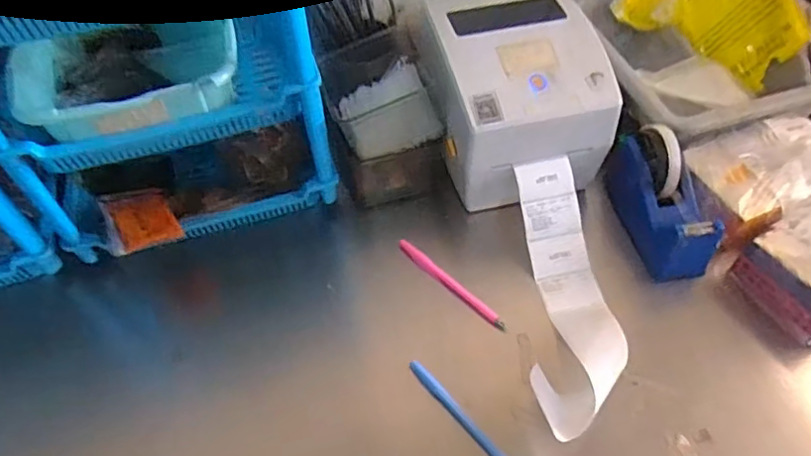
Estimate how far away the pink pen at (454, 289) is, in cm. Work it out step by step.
Edges: (399, 241), (506, 330)
Real size across the line of sight ~ 15.4 cm
Apparent size = sqrt((506 - 399)**2 + (330 - 241)**2) = 139 px
Focal length ~ 580 px
Depth = focal length * real size / apparent size = 580 * 15.4 / 139 = 64.3 cm
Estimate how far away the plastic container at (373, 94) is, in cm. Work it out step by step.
Edges: (358, 40), (400, 152)
Real size across the line of sight ~ 13.8 cm
Apparent size = sqrt((400 - 358)**2 + (152 - 40)**2) = 120 px
Depth = focal length * real size / apparent size = 580 * 13.8 / 120 = 66.7 cm
